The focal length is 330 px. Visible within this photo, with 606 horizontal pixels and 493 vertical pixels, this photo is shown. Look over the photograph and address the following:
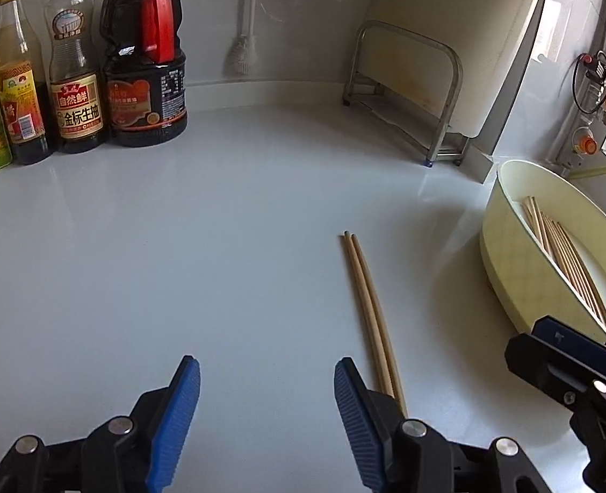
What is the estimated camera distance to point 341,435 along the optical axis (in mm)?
164

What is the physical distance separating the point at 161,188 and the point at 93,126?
0.150 metres

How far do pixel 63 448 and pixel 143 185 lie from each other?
28.2 cm

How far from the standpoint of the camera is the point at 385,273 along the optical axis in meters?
0.263

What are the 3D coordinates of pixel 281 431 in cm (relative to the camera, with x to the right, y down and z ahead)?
(-1.0, 10.2, 16.1)

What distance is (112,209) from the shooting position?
0.872ft

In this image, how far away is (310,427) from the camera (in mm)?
166

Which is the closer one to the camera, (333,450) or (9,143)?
(333,450)

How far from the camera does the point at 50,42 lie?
0.777ft

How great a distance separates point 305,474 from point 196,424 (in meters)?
0.067

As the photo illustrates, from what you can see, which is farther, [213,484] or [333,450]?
[333,450]

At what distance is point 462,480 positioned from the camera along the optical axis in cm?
6.1

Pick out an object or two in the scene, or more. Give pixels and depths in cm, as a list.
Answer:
- white board (424, 76): 39.0 cm

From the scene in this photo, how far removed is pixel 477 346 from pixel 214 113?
0.440 metres

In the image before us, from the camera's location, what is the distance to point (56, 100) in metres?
0.280

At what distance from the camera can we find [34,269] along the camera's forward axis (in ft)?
0.667

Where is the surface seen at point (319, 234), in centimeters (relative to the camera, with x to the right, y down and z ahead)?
(1.5, -1.1, 28.4)
